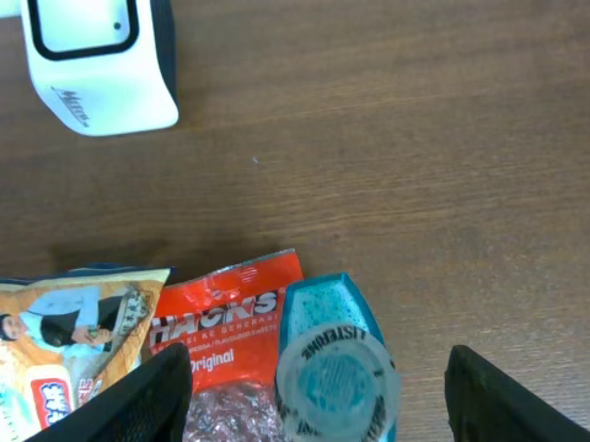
Distance of point (114, 337) from the lens?
It's roughly 22.6 centimeters from the lens.
depth from camera for point (199, 129)
Estimated at 32.8 centimeters.
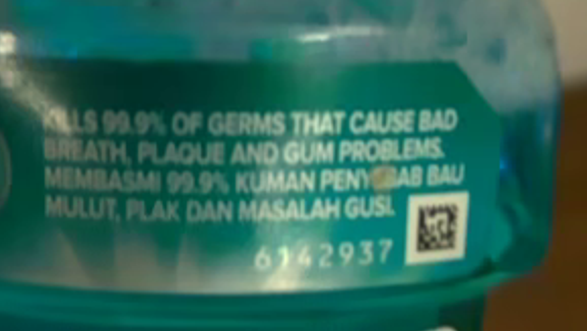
Distance of point (441, 74) from the lens?
It's roughly 5.9 centimeters from the lens.
depth from camera for point (468, 295)
Estimated at 6.6 centimeters.
